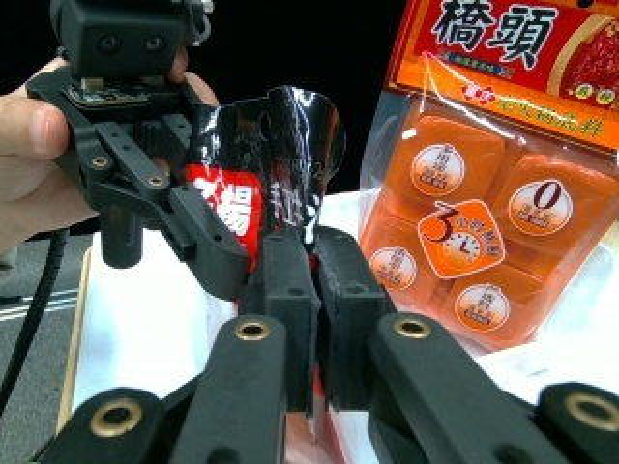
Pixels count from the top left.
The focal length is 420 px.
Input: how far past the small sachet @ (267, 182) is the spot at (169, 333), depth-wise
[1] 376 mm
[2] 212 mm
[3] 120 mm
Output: 2
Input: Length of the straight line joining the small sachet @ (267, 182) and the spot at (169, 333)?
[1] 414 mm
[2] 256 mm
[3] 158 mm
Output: 2
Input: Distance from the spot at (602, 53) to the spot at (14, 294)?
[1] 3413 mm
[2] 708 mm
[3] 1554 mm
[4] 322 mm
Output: 3
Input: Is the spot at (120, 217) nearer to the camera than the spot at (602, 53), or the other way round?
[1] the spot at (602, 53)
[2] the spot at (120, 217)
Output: 2
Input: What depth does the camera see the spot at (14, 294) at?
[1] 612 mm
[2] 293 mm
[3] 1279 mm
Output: 3
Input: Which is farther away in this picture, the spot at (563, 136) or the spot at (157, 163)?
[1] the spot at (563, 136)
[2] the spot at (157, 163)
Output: 1
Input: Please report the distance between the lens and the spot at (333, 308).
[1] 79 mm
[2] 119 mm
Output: 1
